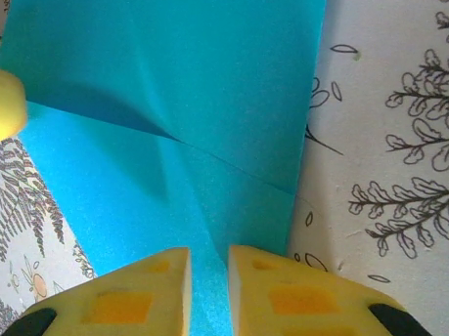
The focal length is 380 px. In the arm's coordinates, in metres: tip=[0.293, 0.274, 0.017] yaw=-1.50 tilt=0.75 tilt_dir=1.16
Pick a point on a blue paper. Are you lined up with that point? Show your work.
Blue paper: at (167, 8)
Spot straight below the gripper: (217, 261)
Error right in the image ~ -0.013 m
Error up in the image ~ 0.062 m
Image right, in the arm's axes = (cos(yaw), sin(yaw)) = (cos(-1.50), sin(-1.50)) = (0.071, -0.997)
Image up, in the arm's axes = (-sin(yaw), cos(yaw)) = (0.997, 0.071)
Move = error right * image right + error up * image up = -0.013 * (0.071, -0.997) + 0.062 * (0.997, 0.071) = (0.061, 0.017) m
Goal = tip + move = (0.293, 0.274) + (0.061, 0.017) = (0.354, 0.291) m
Length of the move = sqrt(0.061**2 + 0.017**2) = 0.063 m
Lined up (within 0.02 m)? 0.063 >= 0.02, so no
